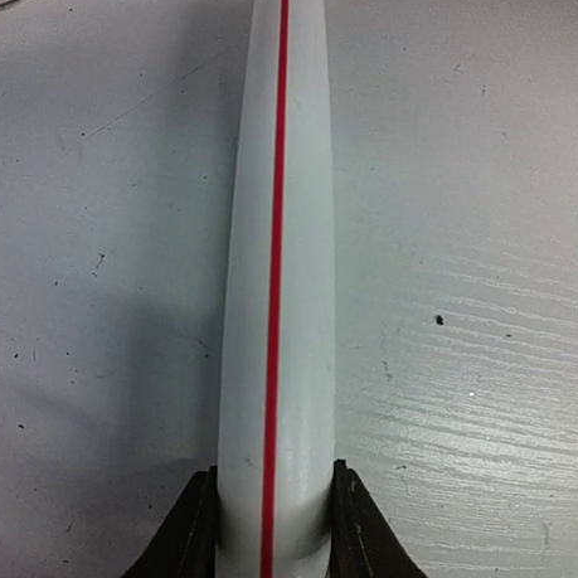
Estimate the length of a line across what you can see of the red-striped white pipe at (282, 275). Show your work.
True span: about 2.6 cm
Edge pixels: (228, 275), (332, 276)
Span in pixels = sqrt((332 - 228)^2 + (276 - 275)^2) = 104 px
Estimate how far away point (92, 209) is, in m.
0.130
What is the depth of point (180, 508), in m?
0.076
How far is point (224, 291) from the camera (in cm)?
11.6
